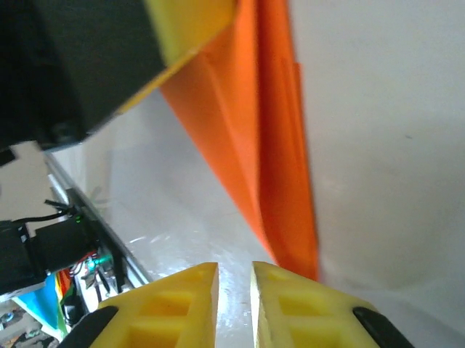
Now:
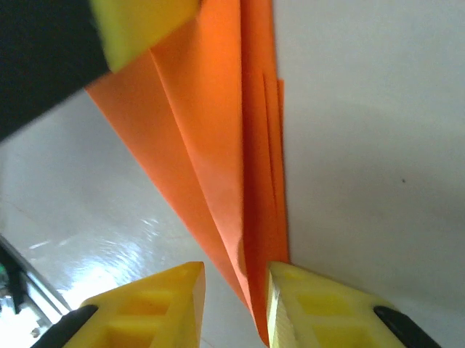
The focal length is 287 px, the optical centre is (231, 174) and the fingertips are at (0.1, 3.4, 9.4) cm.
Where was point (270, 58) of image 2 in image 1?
[287, 47]
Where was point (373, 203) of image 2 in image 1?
[384, 162]
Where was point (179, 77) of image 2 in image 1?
[223, 73]
